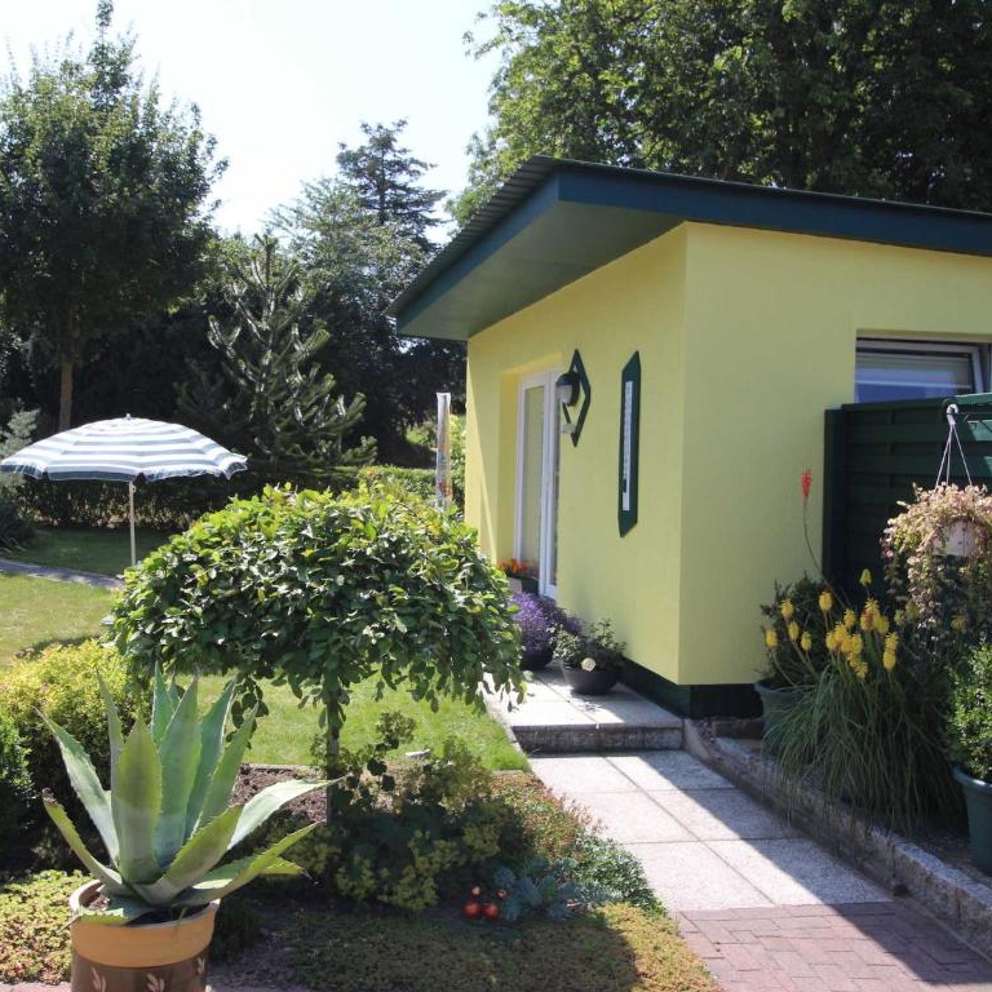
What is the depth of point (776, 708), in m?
5.37
